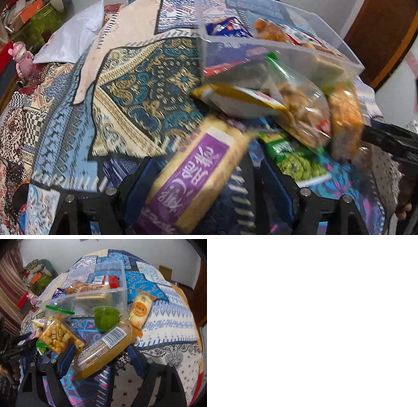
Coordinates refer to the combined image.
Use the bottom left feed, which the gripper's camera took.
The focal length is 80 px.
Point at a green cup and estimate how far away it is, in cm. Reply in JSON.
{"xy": [106, 319], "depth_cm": 13.7}
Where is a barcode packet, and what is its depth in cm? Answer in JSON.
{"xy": [103, 350], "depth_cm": 10.1}
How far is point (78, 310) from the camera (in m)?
0.183
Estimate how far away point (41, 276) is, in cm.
97.4
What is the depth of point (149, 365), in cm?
6.2
